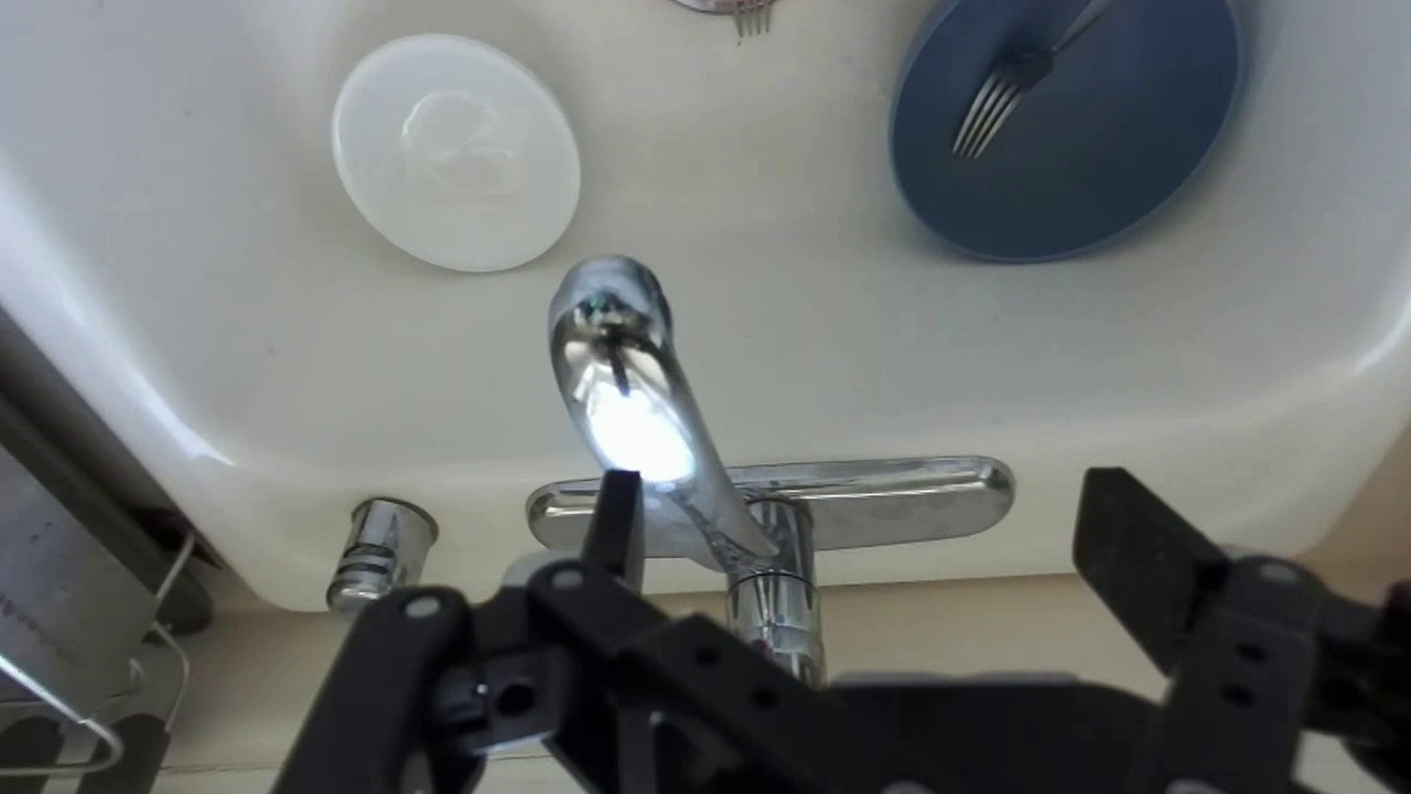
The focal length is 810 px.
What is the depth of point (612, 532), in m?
0.13
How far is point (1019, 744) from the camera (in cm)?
8.5
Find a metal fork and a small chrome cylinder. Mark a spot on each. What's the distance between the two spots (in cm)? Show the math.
Metal fork: at (998, 106), depth ≈ 43.2 cm
Small chrome cylinder: at (383, 553), depth ≈ 40.9 cm
Offset in the image plane ≈ 39.6 cm
Depth offset = 43.2 − 40.9 = 2.3 cm
Total distance = √(offset in the image plane² + depth offset²) = √(39.6² + 2.3²) = 39.7 cm
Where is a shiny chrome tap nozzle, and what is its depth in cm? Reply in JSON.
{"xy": [634, 376], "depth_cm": 17.0}
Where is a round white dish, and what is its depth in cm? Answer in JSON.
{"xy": [458, 154], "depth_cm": 46.2}
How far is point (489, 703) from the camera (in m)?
0.11
